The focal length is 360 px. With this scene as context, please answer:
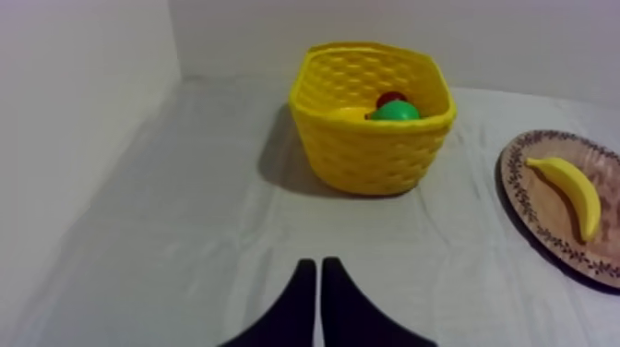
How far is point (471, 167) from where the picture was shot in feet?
1.524

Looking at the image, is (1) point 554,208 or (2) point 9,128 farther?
(1) point 554,208

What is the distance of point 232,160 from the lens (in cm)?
50.2

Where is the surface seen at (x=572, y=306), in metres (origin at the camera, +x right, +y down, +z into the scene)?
(0.276, 0.136, 0.281)

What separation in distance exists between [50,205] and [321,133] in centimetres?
34.9

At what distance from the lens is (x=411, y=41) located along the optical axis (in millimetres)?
625

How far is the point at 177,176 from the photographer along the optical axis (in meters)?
0.482

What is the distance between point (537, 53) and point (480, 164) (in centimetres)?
34.6

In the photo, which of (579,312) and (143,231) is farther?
(143,231)

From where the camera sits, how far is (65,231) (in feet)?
1.281

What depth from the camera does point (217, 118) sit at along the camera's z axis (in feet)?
1.946

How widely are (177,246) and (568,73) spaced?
80.1 centimetres

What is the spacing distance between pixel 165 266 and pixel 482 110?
1.862 feet

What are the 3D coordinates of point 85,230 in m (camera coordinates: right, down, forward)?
(-0.299, 0.071, 0.404)

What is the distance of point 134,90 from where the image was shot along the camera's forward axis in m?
0.547

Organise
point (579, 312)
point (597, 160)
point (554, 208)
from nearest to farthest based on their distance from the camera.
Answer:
1. point (579, 312)
2. point (554, 208)
3. point (597, 160)

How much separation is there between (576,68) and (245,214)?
73.0cm

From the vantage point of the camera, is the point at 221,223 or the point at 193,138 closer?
the point at 221,223

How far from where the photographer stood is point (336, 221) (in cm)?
40.7

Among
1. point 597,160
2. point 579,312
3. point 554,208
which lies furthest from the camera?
point 597,160

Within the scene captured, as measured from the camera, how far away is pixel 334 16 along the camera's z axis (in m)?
0.614

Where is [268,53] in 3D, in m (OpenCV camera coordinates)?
(-0.080, -0.244, 0.672)

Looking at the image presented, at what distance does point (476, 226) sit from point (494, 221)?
0.027m
